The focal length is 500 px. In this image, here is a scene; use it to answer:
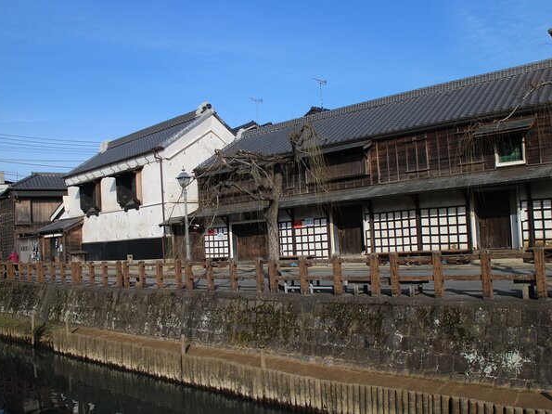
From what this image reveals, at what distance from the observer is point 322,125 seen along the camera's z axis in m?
27.8

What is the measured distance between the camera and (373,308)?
10.7 m

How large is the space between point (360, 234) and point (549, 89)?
968 cm

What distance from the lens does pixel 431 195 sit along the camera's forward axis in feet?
67.7

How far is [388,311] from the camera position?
1047cm

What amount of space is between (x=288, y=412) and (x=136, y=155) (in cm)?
2468

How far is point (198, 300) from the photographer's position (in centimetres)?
1466

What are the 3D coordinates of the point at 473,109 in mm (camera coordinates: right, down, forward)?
(8060, -3955, 20202)

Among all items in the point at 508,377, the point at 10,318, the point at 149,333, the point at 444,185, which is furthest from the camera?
the point at 10,318

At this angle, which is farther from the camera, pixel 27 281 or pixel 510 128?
pixel 27 281

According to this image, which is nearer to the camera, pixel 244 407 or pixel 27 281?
pixel 244 407

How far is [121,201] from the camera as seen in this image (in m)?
32.7

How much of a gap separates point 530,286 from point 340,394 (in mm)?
4158

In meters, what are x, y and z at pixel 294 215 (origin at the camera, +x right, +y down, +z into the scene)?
(0.94, 0.45, 25.22)

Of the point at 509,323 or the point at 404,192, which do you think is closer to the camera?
the point at 509,323

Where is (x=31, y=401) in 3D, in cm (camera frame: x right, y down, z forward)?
(-692, 549, 1421)

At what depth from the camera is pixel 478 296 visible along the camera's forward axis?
1030 centimetres

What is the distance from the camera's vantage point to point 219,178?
92.0 feet

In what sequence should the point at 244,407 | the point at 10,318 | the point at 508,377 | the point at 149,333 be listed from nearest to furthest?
the point at 508,377 < the point at 244,407 < the point at 149,333 < the point at 10,318

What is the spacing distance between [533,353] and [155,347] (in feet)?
32.4

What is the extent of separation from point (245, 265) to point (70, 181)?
20.4 m

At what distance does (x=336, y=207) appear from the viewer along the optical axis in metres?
23.7

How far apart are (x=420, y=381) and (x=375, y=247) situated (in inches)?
516
